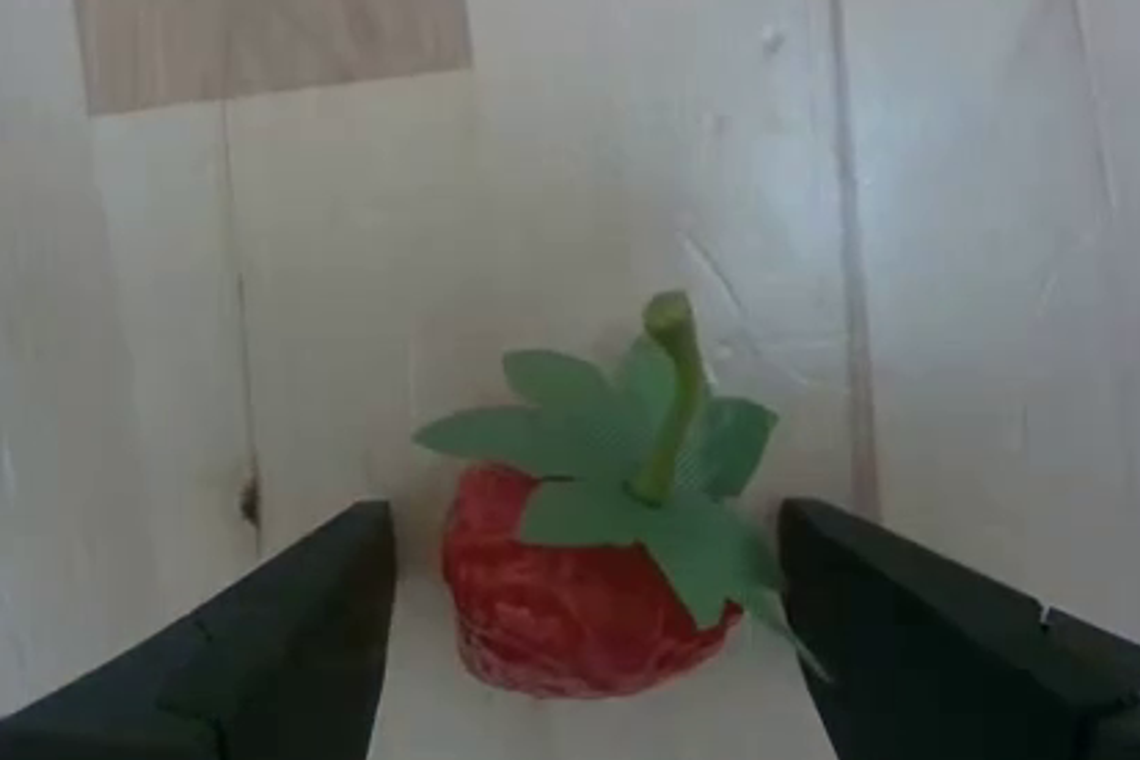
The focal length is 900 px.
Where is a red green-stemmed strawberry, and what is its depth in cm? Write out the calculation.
Position in the image: (587, 576)
Endpoints: (580, 359), (650, 688)
Span in pixels = sqrt((650 - 580)**2 + (688 - 359)**2) = 336 px
Real span ~ 3.7 cm
Distance = focal length * real span / span in pixels = 900 * 3.7 / 336 = 9.9 cm
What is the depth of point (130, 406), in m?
0.10
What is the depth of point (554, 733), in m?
0.11
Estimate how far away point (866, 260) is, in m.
0.10
